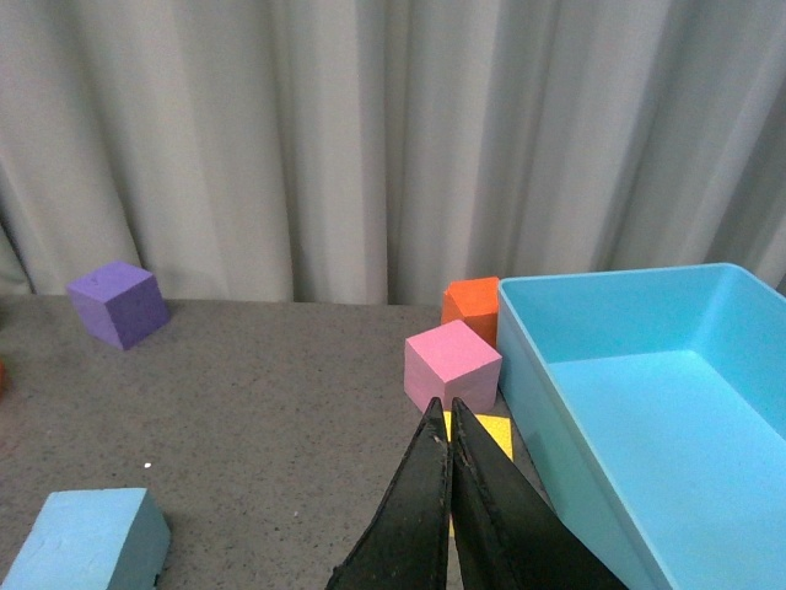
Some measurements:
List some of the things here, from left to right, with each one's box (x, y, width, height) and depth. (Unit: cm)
light blue block: [0, 488, 171, 102], 26.2 cm
gray curtain: [0, 0, 786, 304], 47.3 cm
purple block: [68, 261, 101, 89], 46.8 cm
pink block: [404, 320, 98, 93], 38.4 cm
orange block: [441, 277, 58, 71], 45.9 cm
yellow block: [443, 411, 70, 126], 32.7 cm
blue plastic bin: [497, 264, 289, 326], 42.7 cm

